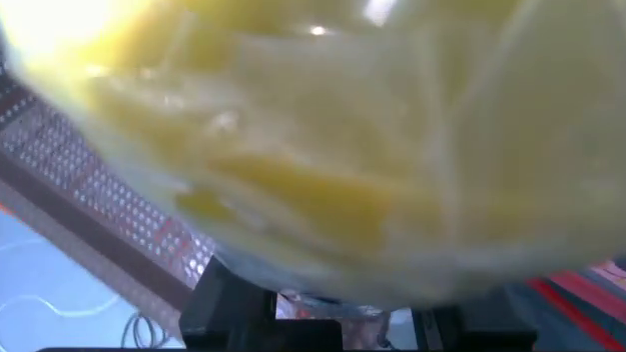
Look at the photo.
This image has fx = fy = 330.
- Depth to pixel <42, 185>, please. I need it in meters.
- Depth: 0.388 m.
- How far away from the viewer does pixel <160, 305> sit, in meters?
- 0.298 m.
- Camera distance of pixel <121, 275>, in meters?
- Pixel <121, 275> sits about 0.310 m away.
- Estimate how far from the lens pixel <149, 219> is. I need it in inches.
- 15.2 in, roughly.
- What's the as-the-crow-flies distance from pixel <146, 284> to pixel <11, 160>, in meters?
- I get 0.261 m.
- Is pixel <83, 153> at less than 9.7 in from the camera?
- No
